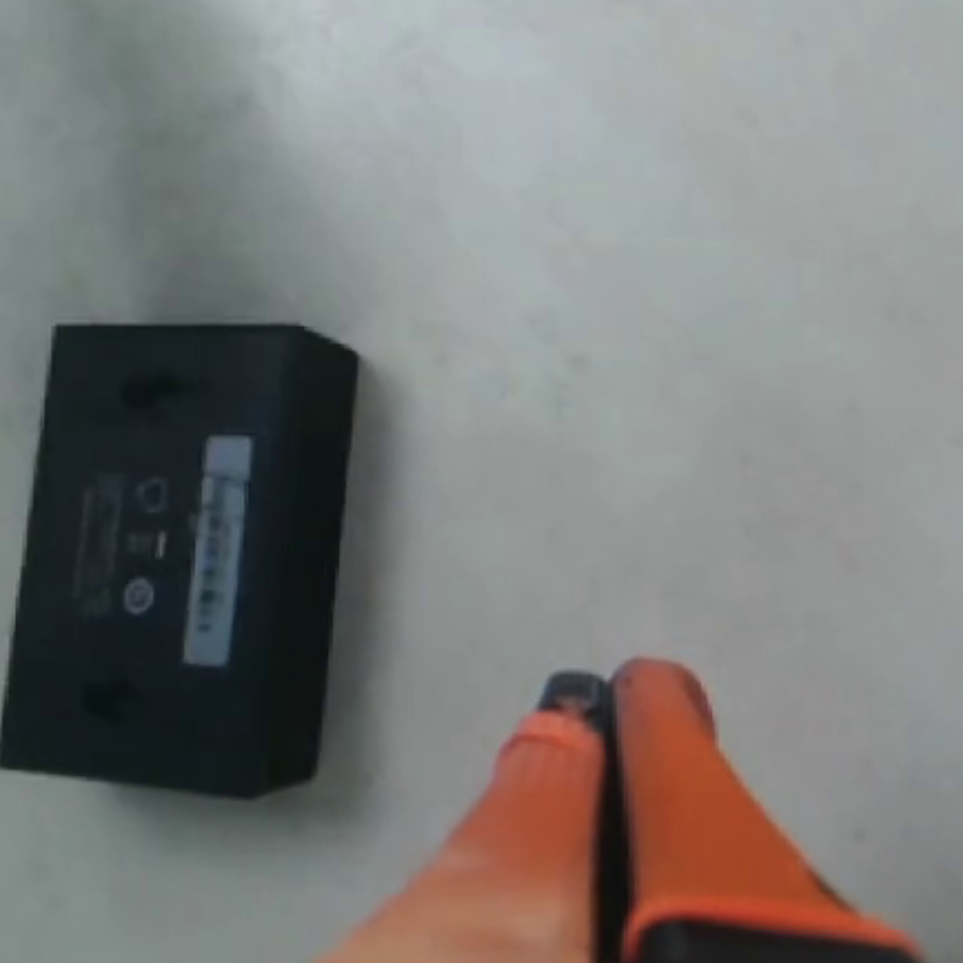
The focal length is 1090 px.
### Before I do anything, I need to know how wide the black network box is. No need to be exact.
About 2 inches

### Looking at this photo, what's the depth of the black network box? No need to be exact.
About 8 inches

